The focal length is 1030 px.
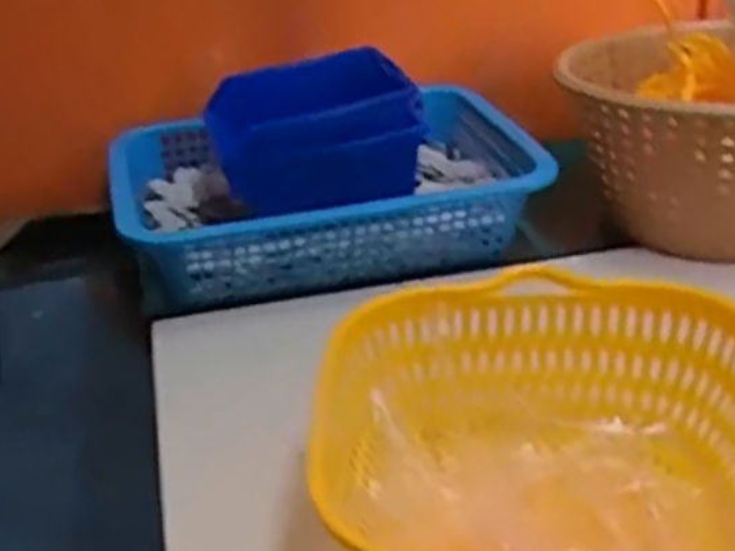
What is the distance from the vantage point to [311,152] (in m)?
0.669

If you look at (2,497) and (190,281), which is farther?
(2,497)

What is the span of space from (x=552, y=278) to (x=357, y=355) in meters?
0.104

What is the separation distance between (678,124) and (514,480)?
26.4 centimetres

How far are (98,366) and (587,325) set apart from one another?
126.6 cm

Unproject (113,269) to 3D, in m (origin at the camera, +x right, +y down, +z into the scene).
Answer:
(-0.378, -0.009, 1.534)

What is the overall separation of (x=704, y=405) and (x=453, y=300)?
129mm

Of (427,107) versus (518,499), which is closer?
(518,499)

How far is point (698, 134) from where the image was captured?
0.616 metres

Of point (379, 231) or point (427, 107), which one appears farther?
point (427, 107)

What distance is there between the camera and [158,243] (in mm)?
622

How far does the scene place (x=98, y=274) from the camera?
1577 mm

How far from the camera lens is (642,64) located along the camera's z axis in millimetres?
815

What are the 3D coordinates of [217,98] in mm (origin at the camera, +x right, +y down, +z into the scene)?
(-105, -124, 725)

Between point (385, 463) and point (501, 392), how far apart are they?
0.083 m

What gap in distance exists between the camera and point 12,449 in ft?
5.818

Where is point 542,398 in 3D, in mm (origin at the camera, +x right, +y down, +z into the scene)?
(87, 61, 517)

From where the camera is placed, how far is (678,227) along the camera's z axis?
2.243 feet

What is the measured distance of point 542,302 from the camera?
1.666ft

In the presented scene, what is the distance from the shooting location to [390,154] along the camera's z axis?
0.688 meters

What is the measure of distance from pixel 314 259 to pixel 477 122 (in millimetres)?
232

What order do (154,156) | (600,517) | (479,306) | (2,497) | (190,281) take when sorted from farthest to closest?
1. (2,497)
2. (154,156)
3. (190,281)
4. (479,306)
5. (600,517)

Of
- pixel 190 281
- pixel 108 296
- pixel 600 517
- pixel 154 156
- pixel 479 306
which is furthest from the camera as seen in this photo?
pixel 108 296
